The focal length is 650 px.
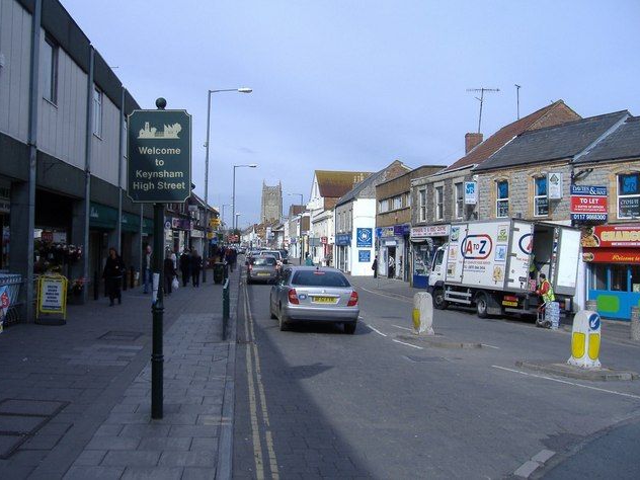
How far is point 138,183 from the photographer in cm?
693

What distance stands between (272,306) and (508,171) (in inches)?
597

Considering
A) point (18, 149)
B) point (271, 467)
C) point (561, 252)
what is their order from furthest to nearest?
point (561, 252), point (18, 149), point (271, 467)

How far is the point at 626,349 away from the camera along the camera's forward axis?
15.7 meters

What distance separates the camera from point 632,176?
891 inches

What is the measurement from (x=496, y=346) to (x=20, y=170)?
10.9 metres

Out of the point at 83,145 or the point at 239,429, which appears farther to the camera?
the point at 83,145

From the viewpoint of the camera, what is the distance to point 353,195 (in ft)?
179

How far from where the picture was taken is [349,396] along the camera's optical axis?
8673mm

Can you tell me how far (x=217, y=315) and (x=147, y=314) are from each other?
2.03 m

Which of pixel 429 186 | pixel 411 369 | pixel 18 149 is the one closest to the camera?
pixel 411 369

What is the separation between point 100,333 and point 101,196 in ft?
28.3

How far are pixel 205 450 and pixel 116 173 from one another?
19.3 metres

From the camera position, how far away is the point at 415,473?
222 inches

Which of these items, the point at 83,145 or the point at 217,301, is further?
the point at 217,301

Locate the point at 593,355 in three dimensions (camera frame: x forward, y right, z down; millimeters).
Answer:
(11249, 4754, 2012)

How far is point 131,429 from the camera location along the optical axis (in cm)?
640

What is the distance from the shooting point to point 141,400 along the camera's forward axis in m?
7.66

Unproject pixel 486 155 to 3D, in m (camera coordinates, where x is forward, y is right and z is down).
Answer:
(32.24, 8.29, -4.21)

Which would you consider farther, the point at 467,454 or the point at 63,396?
the point at 63,396

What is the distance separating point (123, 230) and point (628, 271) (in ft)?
60.4

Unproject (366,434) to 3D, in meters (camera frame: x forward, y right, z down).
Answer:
(6.81, 0.48, 2.05)

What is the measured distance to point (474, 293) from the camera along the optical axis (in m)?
23.1
